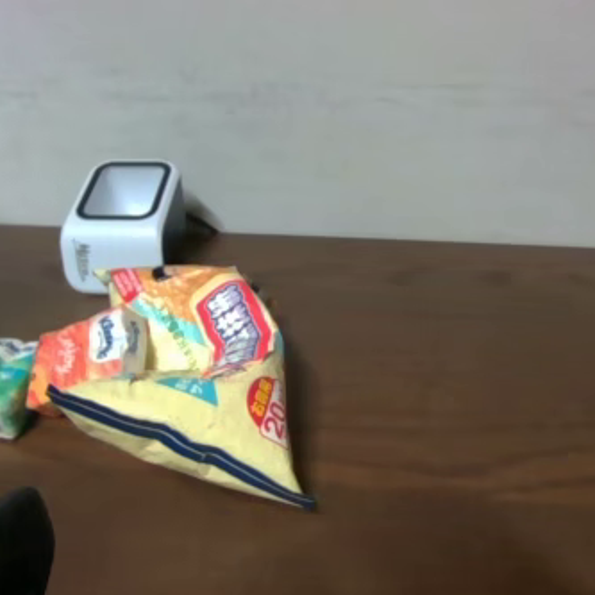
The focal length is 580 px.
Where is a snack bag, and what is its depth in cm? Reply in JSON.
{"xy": [99, 349], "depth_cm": 34.8}
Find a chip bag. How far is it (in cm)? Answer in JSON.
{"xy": [193, 417], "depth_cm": 27.8}
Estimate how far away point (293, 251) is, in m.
0.59
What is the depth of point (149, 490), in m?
0.32
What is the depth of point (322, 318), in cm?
47.6
